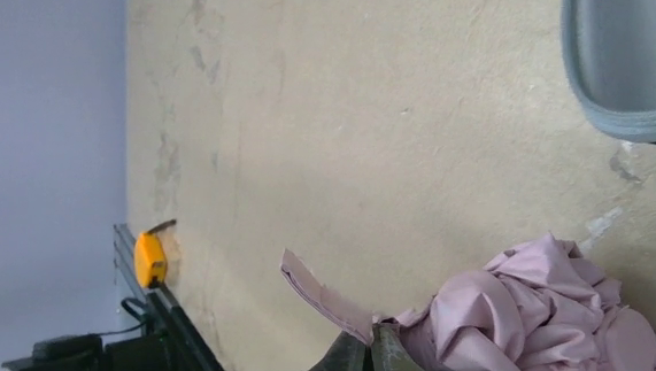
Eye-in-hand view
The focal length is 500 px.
range to point x=346, y=358: 0.104 meters
point x=583, y=292 depth (from camera): 0.122 meters
camera-to-point x=555, y=267 distance: 0.125 meters
